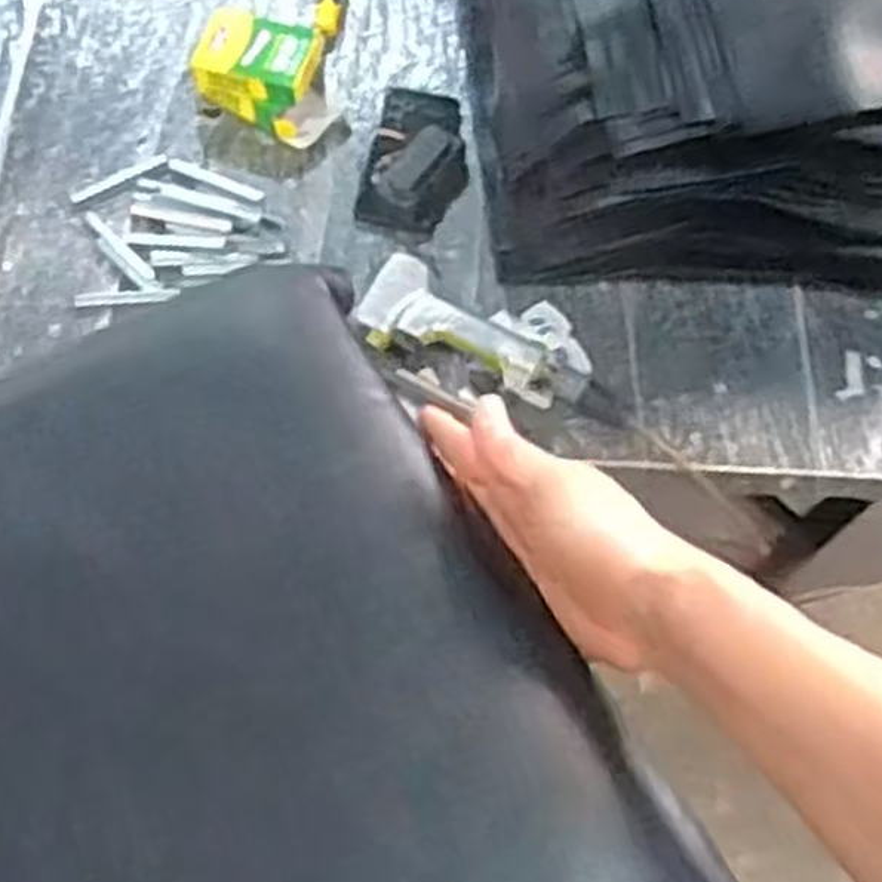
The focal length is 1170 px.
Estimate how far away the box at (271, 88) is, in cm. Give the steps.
Edges: (189, 61), (326, 61)
True span ≈ 13.9 cm
Span in the image = 326 − 189 = 137 px
Distance = focal length × true span ÷ span in the image = 1170 × 13.9 ÷ 137 = 118.7 cm
